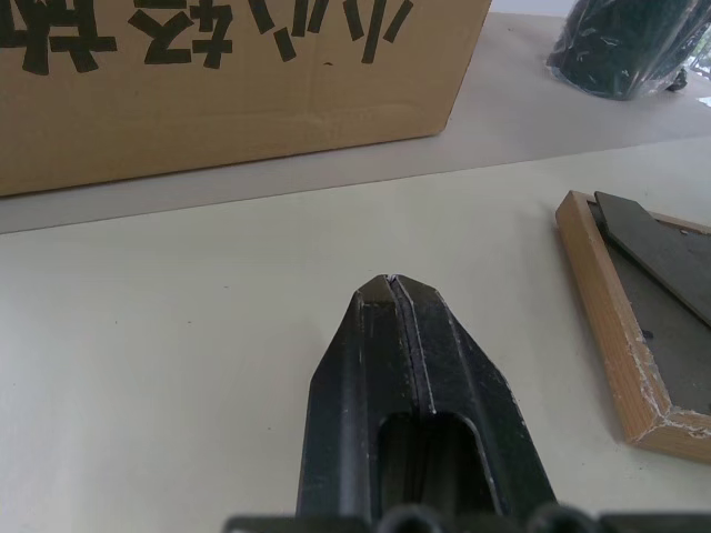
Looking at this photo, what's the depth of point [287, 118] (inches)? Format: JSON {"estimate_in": 8.9}
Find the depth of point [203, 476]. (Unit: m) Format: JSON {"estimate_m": 0.123}
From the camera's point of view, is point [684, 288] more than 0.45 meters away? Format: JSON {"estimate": false}
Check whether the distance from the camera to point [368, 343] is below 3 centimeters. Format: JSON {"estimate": false}
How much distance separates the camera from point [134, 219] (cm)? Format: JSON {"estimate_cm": 19.8}
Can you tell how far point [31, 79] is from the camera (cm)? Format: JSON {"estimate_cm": 15.9}
